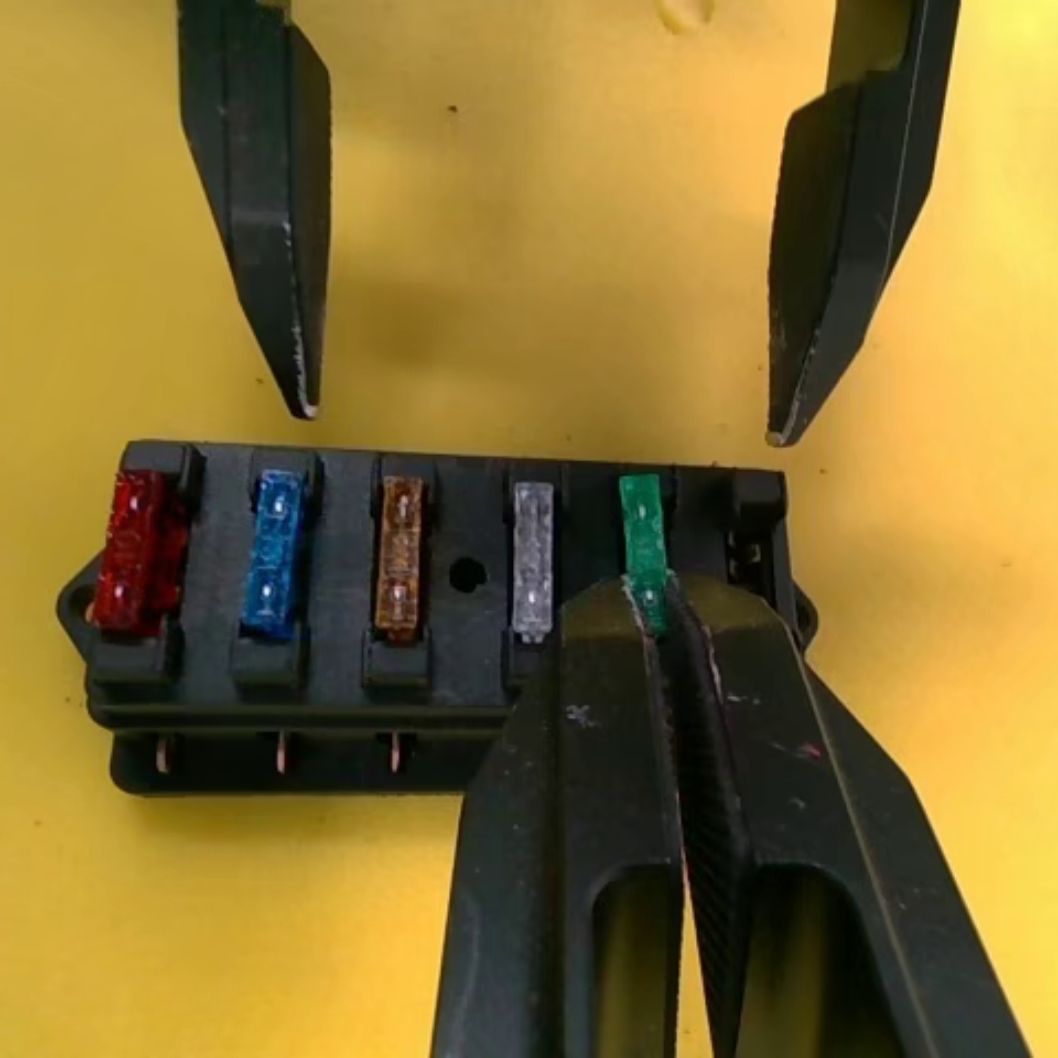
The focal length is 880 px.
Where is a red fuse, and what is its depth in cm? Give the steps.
Location: (133, 552)
Edge pixels: (127, 635), (161, 473)
Span in pixels = √((161 − 127)² + (635 − 473)²) = 166 px
Actual span ≈ 2.0 cm
Distance from the camera = focal length × actual span ÷ span in pixels = 880 × 2.0 ÷ 166 = 10.6 cm
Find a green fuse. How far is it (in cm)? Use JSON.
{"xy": [638, 523], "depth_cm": 11.2}
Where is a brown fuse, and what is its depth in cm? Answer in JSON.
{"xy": [402, 560], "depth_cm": 10.6}
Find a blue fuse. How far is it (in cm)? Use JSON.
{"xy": [272, 556], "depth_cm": 10.3}
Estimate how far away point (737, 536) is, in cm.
11.8
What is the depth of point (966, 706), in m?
0.14
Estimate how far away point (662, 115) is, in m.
0.17
